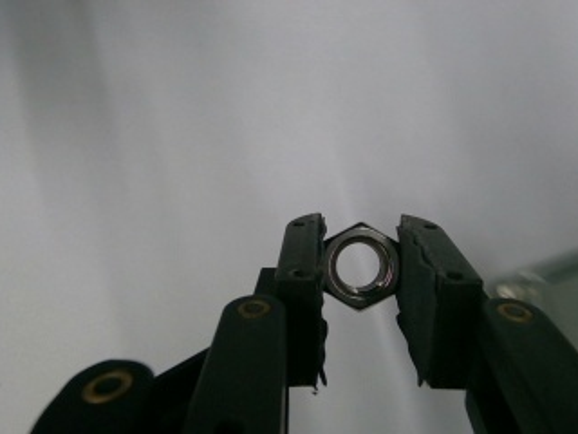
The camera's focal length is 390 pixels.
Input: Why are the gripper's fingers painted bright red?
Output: They aren't red; they're black.
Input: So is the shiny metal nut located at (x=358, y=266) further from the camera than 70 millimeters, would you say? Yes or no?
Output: yes
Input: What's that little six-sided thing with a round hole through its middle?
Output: It's a metal hex nut.
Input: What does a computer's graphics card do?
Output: It processes and produces the images that are shown on the screen.
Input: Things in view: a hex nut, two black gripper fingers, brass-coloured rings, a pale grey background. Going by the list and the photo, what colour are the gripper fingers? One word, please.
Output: Black
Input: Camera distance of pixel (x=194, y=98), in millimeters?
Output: 176 millimeters
